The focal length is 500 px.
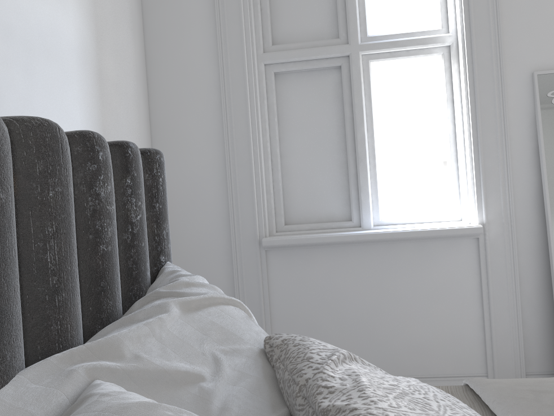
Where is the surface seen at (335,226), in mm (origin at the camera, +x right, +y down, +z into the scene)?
(313, 97, 2681)

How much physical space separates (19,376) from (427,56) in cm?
247

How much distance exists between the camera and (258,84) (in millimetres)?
2666

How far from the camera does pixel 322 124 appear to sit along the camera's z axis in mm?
2734

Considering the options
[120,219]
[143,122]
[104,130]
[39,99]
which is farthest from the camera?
[143,122]

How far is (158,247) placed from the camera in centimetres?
126

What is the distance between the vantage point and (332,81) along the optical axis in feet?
8.94

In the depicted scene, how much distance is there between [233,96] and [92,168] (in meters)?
1.75

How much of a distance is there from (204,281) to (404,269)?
158 centimetres

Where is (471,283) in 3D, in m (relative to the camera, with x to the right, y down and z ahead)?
(0.98, 0.38, 2.52)

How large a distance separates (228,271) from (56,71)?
1.31 m

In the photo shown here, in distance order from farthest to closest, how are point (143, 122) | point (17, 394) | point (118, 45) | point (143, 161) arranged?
point (143, 122), point (118, 45), point (143, 161), point (17, 394)

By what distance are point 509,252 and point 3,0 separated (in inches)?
92.9

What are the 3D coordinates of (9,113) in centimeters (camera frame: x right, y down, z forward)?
(-81, -28, 151)

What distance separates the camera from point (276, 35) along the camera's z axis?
275cm

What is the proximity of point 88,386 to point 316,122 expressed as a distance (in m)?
2.19

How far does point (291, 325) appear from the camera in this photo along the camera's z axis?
2623 mm

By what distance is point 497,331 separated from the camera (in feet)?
8.16

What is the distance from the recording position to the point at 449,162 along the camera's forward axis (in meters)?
2.61

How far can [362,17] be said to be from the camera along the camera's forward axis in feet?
8.68

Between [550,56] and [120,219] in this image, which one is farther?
[550,56]

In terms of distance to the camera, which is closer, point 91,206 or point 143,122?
point 91,206
